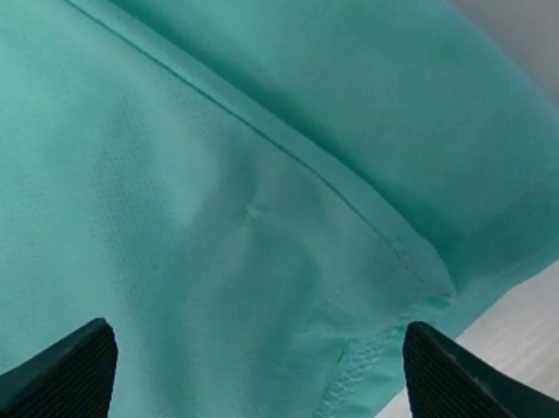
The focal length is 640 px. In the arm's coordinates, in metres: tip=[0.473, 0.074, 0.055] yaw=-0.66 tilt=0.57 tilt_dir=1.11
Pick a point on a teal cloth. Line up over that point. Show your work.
Teal cloth: at (146, 97)
Spot straight below the gripper: (263, 308)
Offset right in the picture ≈ -0.031 m
Offset up in the picture ≈ 0.051 m
Picture right, in the arm's axes = (cos(yaw), sin(yaw)) = (cos(-0.66), sin(-0.66)) = (0.790, -0.613)
Picture up, in the arm's axes = (-sin(yaw), cos(yaw)) = (0.613, 0.790)
Move = offset right × picture right + offset up × picture up = -0.031 × (0.790, -0.613) + 0.051 × (0.613, 0.790) = (0.007, 0.059) m
Target = tip + move = (0.473, 0.074) + (0.007, 0.059) = (0.480, 0.133) m
Distance to move = √(0.007² + 0.059²) = 0.059 m
Lined up before the move (within 0.02 m)? 0.059 ≥ 0.02, so no
